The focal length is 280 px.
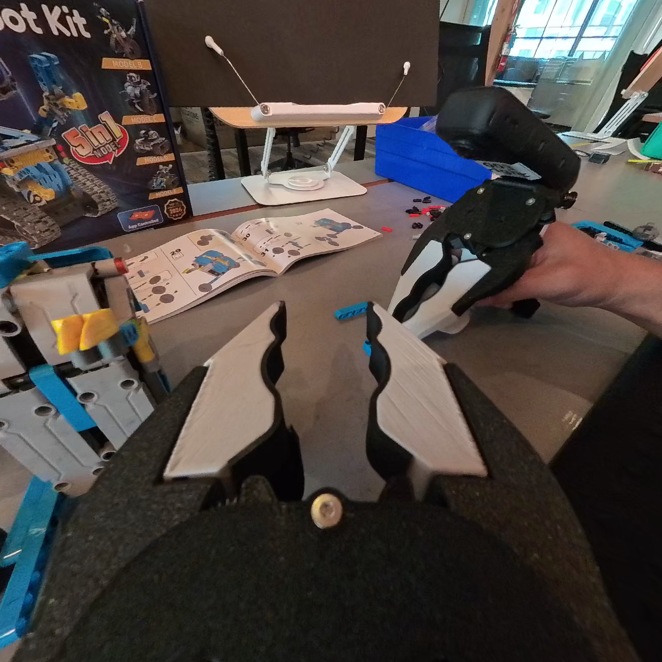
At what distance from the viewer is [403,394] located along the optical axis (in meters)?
0.08

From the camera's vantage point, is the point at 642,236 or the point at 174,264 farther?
the point at 642,236

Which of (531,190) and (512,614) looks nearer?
(512,614)

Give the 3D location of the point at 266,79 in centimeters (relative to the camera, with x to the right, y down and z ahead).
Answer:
(-8.9, -34.3, 38.0)

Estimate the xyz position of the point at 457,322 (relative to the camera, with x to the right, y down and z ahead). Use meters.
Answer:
(0.111, -0.007, 0.244)

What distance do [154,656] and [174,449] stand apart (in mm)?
36

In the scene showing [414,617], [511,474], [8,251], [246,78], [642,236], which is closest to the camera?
[414,617]

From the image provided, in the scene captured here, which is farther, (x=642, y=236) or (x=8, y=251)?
(x=642, y=236)

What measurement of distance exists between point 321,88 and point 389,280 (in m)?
0.32

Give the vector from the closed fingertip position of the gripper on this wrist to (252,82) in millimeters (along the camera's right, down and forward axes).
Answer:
(-106, -321, 222)

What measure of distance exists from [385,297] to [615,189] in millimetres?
777

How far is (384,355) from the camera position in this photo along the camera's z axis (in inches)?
3.91

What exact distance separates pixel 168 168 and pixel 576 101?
7.51 meters

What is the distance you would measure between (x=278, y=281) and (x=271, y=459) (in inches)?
10.69

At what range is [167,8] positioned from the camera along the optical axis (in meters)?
0.32

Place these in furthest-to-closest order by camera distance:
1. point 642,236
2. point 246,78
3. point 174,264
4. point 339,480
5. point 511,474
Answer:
point 642,236 → point 246,78 → point 174,264 → point 339,480 → point 511,474

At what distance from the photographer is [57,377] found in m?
0.12

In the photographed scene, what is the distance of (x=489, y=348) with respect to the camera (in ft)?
0.86

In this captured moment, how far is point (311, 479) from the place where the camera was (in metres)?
0.17

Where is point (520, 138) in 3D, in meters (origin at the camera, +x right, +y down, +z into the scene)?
(0.110, -0.112, 0.162)

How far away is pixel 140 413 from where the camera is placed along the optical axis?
14.4 cm

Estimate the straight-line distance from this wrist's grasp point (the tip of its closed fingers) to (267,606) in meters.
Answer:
0.12

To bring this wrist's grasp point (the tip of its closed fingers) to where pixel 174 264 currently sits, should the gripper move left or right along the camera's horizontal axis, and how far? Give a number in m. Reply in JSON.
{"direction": "left", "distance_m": 0.180}

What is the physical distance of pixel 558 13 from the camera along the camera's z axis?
14.036ft

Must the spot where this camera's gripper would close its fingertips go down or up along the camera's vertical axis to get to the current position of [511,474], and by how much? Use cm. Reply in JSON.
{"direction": "down", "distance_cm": 4.6}

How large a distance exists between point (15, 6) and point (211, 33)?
0.19 metres

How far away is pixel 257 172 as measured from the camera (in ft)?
8.54
